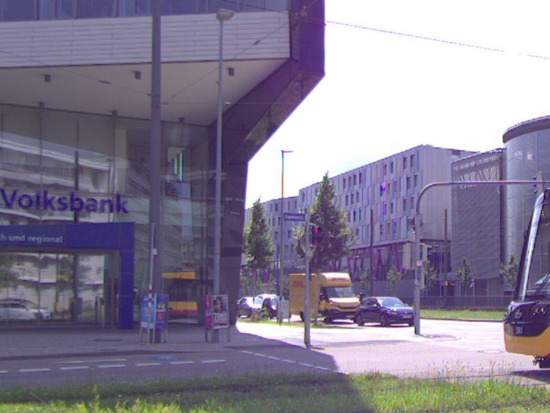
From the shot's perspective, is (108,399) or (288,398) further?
(108,399)

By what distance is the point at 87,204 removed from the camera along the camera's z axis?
3124 centimetres

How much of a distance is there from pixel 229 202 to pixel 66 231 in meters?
6.14

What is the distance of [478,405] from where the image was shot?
8.28m

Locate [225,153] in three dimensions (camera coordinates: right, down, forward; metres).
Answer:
(-1.80, -1.95, 30.23)

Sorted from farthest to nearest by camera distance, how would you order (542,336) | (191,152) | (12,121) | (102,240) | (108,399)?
(191,152) > (12,121) > (102,240) > (542,336) > (108,399)

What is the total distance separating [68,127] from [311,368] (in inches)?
871

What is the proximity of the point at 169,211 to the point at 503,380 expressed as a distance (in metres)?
24.6

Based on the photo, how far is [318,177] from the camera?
35.2 meters

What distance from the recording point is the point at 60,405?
8.97 meters

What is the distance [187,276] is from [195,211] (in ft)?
9.19

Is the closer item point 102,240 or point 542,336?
point 542,336

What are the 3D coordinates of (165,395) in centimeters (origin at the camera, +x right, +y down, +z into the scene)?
(-131, 221, 918)

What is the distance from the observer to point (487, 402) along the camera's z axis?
8.49 metres

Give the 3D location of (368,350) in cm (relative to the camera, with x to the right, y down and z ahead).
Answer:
(216, 320, 1687)

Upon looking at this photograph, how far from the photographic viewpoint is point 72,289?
35.0m

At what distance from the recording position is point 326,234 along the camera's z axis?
114 feet

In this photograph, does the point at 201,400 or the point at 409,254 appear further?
the point at 409,254

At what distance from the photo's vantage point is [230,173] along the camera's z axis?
1194 inches

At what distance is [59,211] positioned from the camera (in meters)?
35.1

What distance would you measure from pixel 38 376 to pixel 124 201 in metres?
19.2

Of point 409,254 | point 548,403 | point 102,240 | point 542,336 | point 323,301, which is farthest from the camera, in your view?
point 323,301

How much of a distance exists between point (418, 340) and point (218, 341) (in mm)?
5209
